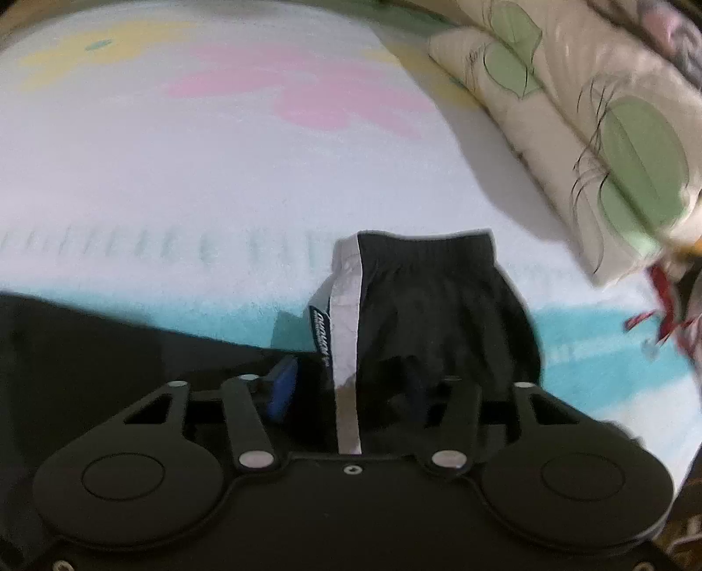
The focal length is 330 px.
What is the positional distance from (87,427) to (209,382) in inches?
2.61

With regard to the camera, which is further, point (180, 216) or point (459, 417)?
point (180, 216)

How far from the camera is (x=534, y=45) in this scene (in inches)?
11.69

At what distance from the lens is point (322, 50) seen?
330 mm

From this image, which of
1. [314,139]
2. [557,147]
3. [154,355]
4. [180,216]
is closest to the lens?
[154,355]

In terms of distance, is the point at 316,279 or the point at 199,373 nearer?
the point at 199,373

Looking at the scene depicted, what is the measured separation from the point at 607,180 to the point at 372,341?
32.3 cm

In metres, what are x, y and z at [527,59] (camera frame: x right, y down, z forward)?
(0.236, -0.319, 0.314)

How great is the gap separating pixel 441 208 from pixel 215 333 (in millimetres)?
172

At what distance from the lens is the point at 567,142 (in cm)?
29.8

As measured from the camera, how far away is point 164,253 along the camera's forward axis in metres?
0.154

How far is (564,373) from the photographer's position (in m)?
0.196

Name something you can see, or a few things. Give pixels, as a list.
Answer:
- pants (438, 298)
- light blue band (212, 316)

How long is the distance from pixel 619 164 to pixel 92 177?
0.473 metres

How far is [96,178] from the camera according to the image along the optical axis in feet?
0.531

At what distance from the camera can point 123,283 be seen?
13.9 cm

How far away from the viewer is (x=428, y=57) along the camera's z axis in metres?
0.417

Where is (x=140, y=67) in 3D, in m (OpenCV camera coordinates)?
(-0.230, -0.246, 0.235)
